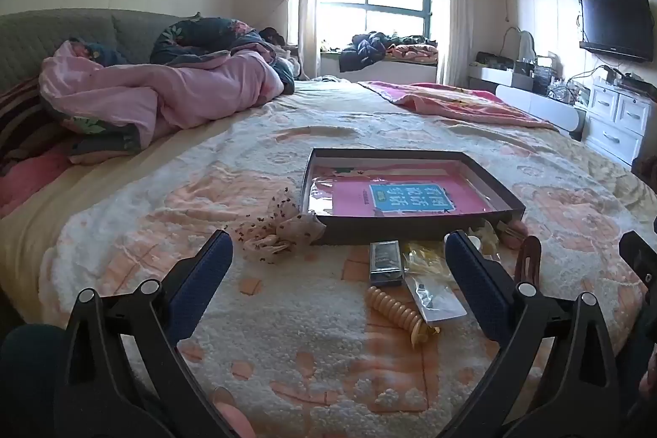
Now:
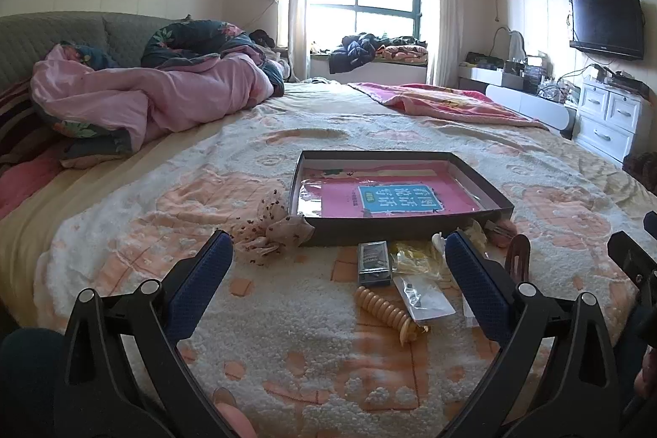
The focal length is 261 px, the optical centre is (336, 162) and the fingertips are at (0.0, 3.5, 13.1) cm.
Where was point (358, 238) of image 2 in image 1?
[370, 237]
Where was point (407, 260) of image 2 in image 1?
[419, 260]
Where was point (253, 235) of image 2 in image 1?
[263, 233]
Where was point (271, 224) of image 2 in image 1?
[282, 222]
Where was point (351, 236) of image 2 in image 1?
[362, 235]
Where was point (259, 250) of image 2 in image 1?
[269, 248]
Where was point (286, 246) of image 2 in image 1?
[296, 244]
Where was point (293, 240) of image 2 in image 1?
[304, 238]
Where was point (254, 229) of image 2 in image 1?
[265, 227]
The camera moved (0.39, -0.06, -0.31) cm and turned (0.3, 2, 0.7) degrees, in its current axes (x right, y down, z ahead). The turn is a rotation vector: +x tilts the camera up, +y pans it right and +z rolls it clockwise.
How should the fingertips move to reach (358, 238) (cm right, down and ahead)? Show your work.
In image 1: (370, 237)
Lens distortion: small
With the camera's turn undone = (370, 237) rotated by (-0.3, -2, -0.7) degrees = (362, 238)
Shift in x = 362 − 358 = 4 px, too small to triangulate
Estimated depth ≈ 28.5 cm
Right of the camera ≈ 2.5 cm
Down from the camera ≈ 8.5 cm
From the fingertips = (right, down, depth) − fingertips = (2.5, 8.5, 28.5) − (0.0, 3.5, 13.1) = (2.5, 5.0, 15.4) cm
Between the fingers? no
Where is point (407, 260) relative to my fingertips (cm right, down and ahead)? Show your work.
In image 1: (419, 260)
Lens distortion: small
With the camera's turn undone = (419, 260) rotated by (-0.3, -2, -0.7) degrees = (410, 260)
Shift in x = 410 − 407 = 3 px, too small to triangulate
Estimated depth ≈ 23.2 cm
Right of the camera ≈ 6.8 cm
Down from the camera ≈ 9.4 cm
From the fingertips = (right, down, depth) − fingertips = (6.8, 9.4, 23.2) − (0.0, 3.5, 13.1) = (6.8, 5.9, 10.1) cm
Between the fingers? no
